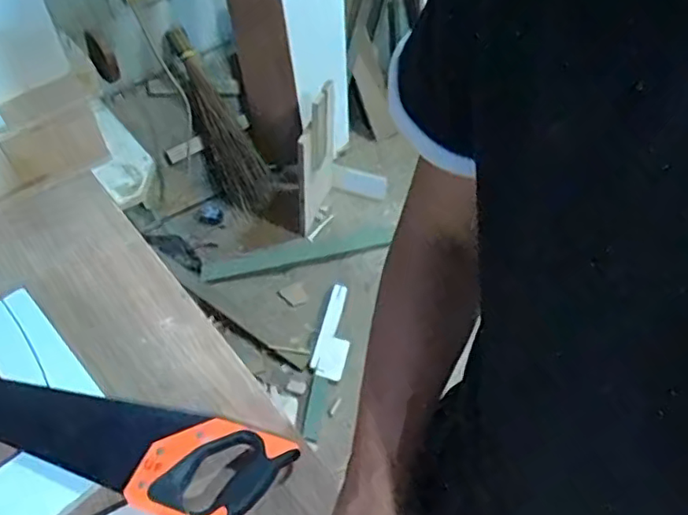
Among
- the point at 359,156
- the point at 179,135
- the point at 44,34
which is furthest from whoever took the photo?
the point at 359,156

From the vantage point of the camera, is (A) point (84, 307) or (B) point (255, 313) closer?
(A) point (84, 307)

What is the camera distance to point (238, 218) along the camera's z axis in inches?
72.05

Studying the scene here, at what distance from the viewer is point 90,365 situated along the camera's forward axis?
2.315 ft

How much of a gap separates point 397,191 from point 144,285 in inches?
48.84

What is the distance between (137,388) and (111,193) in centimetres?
33.6

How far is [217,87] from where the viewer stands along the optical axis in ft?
6.15

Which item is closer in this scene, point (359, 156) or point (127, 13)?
point (127, 13)

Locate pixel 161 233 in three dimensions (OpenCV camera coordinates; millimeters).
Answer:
(-518, -69, 1729)

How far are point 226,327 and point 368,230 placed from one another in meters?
0.52

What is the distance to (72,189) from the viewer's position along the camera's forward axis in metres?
0.88

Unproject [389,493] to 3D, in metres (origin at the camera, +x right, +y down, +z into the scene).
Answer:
(0.034, 0.179, 0.466)

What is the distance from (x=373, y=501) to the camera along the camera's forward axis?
47.1 cm

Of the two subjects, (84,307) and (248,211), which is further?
(248,211)

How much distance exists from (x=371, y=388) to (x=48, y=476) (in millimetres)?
377

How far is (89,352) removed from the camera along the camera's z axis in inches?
28.32

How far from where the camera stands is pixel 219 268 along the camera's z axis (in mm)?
1700

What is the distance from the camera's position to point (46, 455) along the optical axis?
631mm

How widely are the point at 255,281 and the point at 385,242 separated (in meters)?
0.40

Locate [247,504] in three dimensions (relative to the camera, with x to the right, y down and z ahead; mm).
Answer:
(-96, 245, 602)

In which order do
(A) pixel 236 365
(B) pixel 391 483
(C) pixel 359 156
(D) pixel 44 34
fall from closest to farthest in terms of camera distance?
(B) pixel 391 483
(A) pixel 236 365
(D) pixel 44 34
(C) pixel 359 156

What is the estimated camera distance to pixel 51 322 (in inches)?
29.12

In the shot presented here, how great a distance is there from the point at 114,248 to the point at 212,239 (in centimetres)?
93.9
